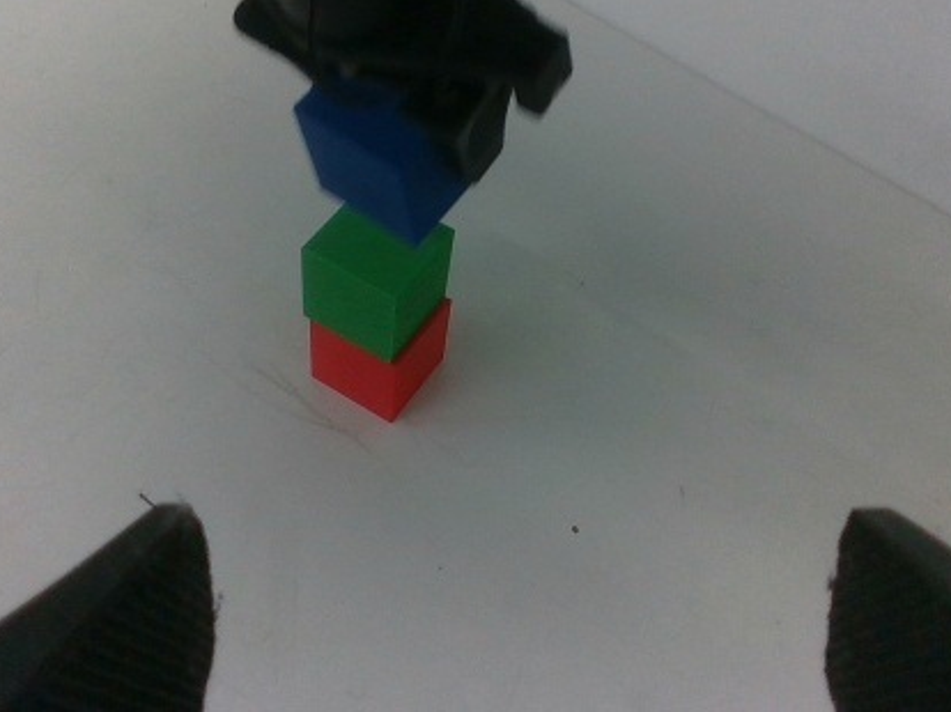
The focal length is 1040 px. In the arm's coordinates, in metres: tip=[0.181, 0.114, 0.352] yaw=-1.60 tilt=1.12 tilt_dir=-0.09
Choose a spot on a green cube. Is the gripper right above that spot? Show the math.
Green cube: at (373, 276)
Spot straight below the gripper: below the picture
Error right in the picture ≈ -0.021 m
Error up in the picture ≈ 0.258 m
Picture right, in the arm's axes = (cos(yaw), sin(yaw)) = (cos(-1.60), sin(-1.60)) = (-0.029, -1.000)
Picture up, in the arm's axes = (-sin(yaw), cos(yaw)) = (1.000, -0.029)
Move = error right · picture right + error up · picture up = -0.021 · (-0.029, -1.000) + 0.258 · (1.000, -0.029) = (0.259, 0.014) m
Target = tip + move = (0.181, 0.114) + (0.259, 0.014) = (0.440, 0.128) m
Length of the move = √(0.259² + 0.014²) = 0.259 m
Lined up (within 0.02 m)? 0.259 ≥ 0.02, so no
